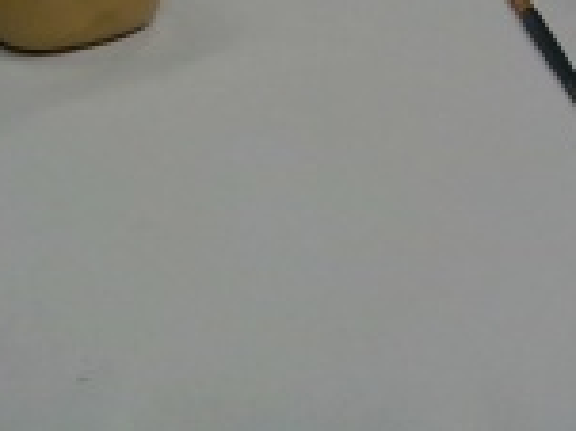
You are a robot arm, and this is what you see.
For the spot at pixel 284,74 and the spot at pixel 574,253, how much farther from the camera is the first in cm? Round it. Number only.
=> 6
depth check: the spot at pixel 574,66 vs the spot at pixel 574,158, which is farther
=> spot at pixel 574,66
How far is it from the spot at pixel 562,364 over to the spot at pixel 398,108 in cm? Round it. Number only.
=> 13
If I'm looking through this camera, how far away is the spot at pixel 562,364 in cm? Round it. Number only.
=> 23
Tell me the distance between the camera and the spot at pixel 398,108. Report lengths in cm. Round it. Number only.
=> 33
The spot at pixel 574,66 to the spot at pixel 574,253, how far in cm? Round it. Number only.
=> 15
